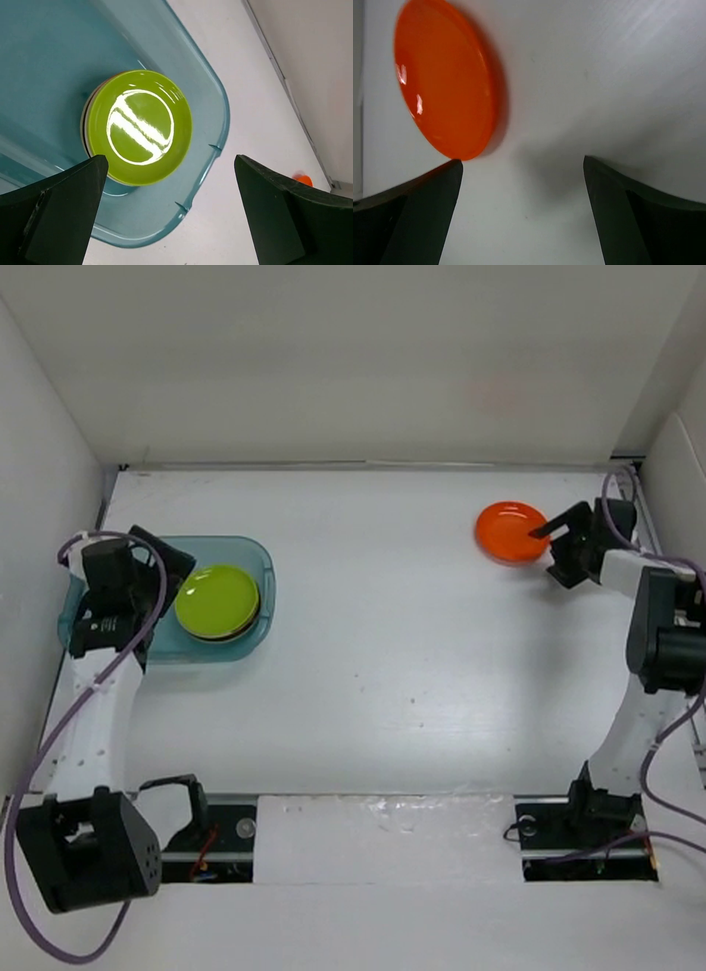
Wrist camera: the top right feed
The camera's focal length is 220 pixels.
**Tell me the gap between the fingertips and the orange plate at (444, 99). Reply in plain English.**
Measured from the fingertips, the orange plate at (444, 99) is 12.5cm away.

